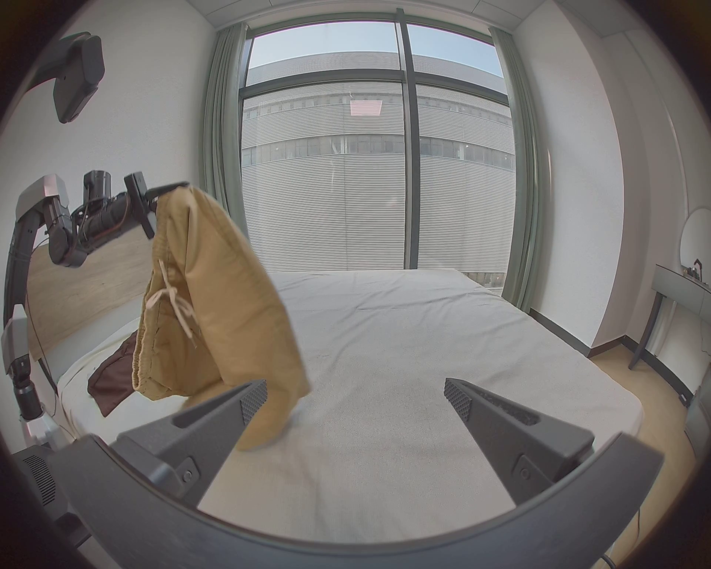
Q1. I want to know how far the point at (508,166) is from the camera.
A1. Approximately 4.0 feet

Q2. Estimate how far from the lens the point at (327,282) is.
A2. Approximately 3.9 feet

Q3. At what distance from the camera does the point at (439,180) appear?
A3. Approximately 4.3 feet

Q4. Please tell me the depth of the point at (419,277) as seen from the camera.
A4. Approximately 4.1 feet

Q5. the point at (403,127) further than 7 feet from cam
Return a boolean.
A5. False

